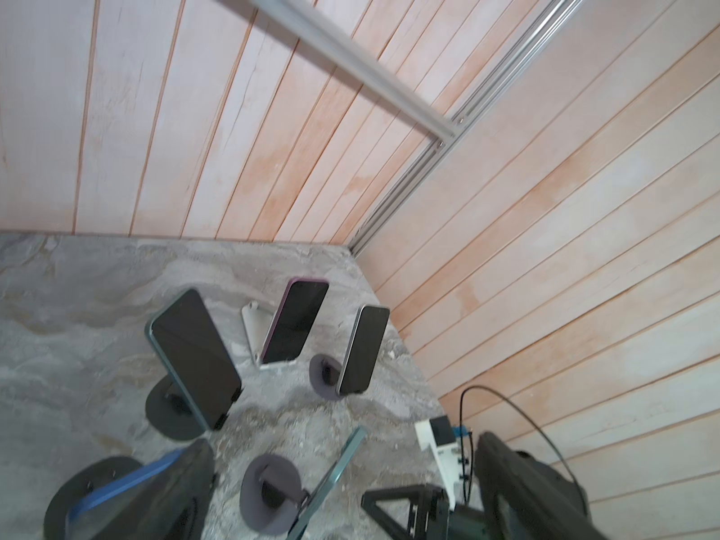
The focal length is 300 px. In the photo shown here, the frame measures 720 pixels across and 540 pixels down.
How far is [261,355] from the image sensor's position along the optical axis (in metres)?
0.454

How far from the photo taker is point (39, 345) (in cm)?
31.5

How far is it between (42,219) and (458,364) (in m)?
0.816

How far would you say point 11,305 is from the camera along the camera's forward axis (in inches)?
12.59

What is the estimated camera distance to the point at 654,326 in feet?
1.808

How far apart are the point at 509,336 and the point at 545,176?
32.1 centimetres

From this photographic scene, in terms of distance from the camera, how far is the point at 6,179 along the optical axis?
0.335 metres

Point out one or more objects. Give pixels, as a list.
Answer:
- blue-edged phone [140, 486]

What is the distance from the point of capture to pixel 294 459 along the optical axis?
41.9 centimetres

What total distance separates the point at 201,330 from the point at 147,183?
256 mm

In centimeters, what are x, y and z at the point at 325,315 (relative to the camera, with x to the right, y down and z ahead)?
(-7.6, 9.1, 63.9)

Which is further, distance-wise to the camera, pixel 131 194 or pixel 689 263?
pixel 689 263

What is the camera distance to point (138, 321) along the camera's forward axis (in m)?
0.394

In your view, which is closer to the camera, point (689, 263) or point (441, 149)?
point (689, 263)

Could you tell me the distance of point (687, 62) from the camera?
521 millimetres

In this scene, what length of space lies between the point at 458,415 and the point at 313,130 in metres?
0.692

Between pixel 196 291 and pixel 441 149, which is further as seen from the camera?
pixel 441 149

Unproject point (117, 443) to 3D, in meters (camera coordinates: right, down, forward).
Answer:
(-0.263, 0.175, 0.308)
